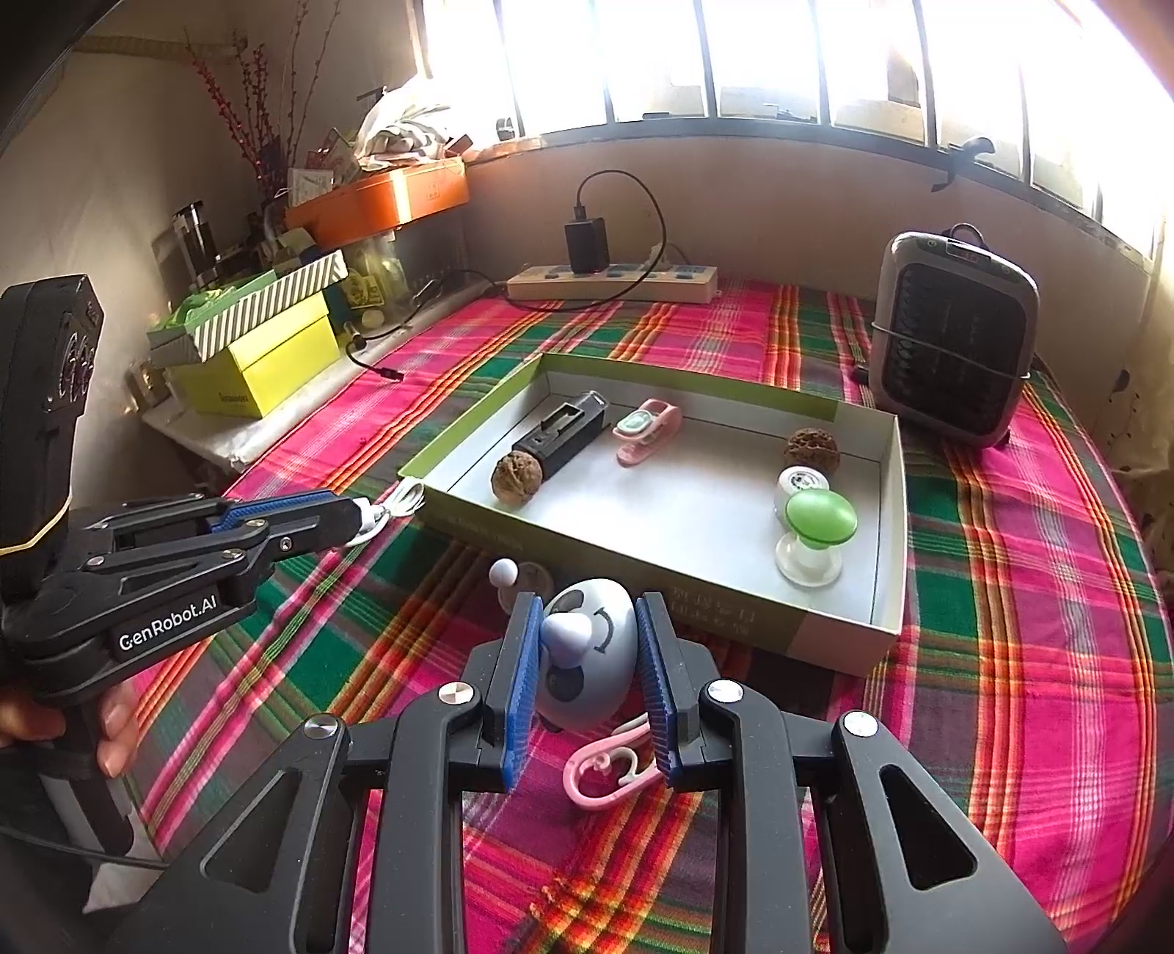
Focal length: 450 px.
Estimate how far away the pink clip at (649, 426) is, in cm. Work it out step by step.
Physical span ≈ 4.4 cm
Endpoints: (617, 452), (674, 406)
Apparent span = √((674 - 617)² + (452 - 406)²) = 73 px
Distance from the camera = focal length × physical span / apparent span = 450 × 4.4 / 73 = 27.1 cm
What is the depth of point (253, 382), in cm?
39.1
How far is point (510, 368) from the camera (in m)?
0.38
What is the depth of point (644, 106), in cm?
42.3
